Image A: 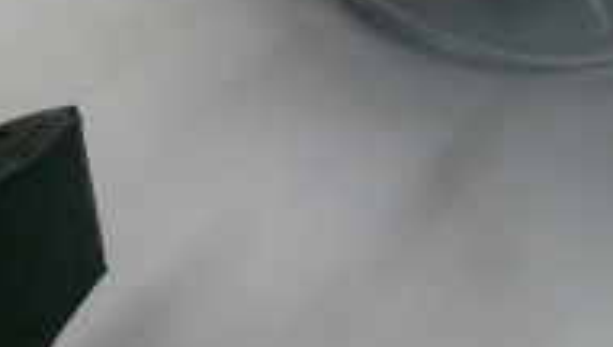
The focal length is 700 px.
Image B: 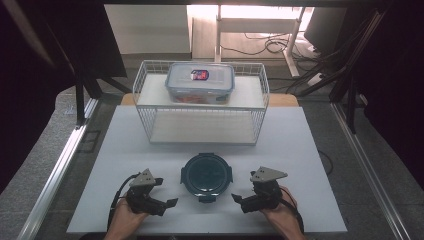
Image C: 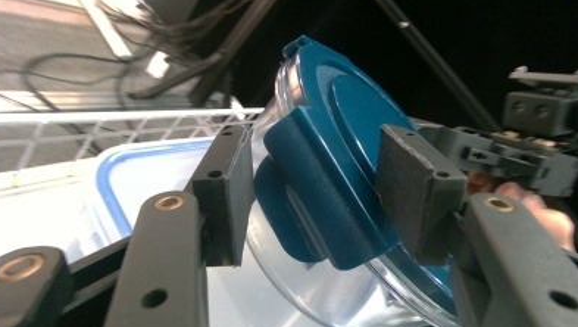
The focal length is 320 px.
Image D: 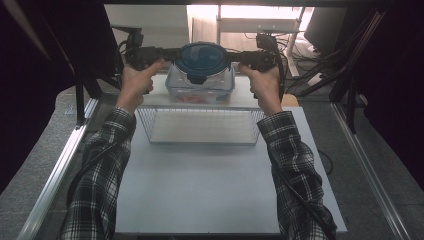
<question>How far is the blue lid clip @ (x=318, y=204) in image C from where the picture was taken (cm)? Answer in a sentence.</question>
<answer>By my estimate, the blue lid clip @ (x=318, y=204) in image C is 10.2 cm from the camera.</answer>
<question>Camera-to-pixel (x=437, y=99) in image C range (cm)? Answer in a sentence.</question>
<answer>In camera coordinates, pixel (x=437, y=99) in image C has a depth of 99.6 cm.</answer>
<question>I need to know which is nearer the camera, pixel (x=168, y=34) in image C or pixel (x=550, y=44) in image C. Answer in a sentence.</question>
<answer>Between pixel (x=168, y=34) in image C and pixel (x=550, y=44) in image C, the one closer to the camera is pixel (x=550, y=44) in image C.</answer>
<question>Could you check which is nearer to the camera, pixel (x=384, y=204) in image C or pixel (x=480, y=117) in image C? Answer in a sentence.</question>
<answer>When pixel (x=384, y=204) in image C and pixel (x=480, y=117) in image C are compared by distance to the camera, the closer is pixel (x=384, y=204) in image C.</answer>
